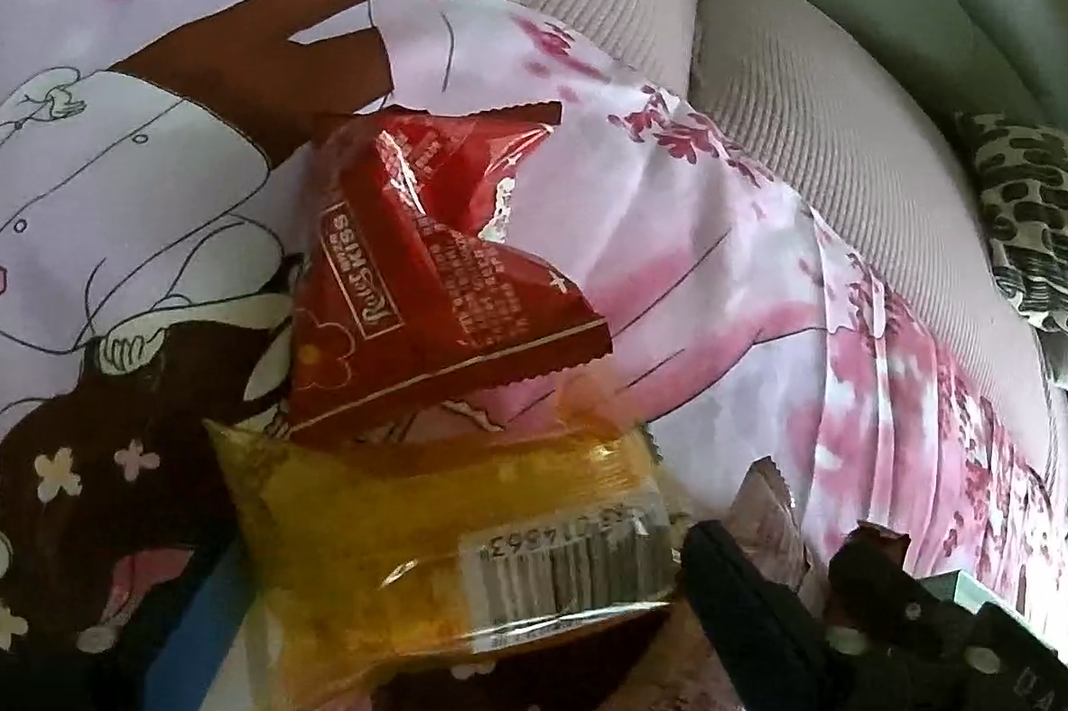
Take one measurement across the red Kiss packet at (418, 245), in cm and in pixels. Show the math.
Actual size: about 6.1 cm
Endpoints: (387, 111), (454, 399)
Size in the image = sqrt((454 - 387)^2 + (399 - 111)^2) = 296 px
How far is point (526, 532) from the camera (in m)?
0.09
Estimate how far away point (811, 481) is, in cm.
17.5
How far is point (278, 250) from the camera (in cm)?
13.2
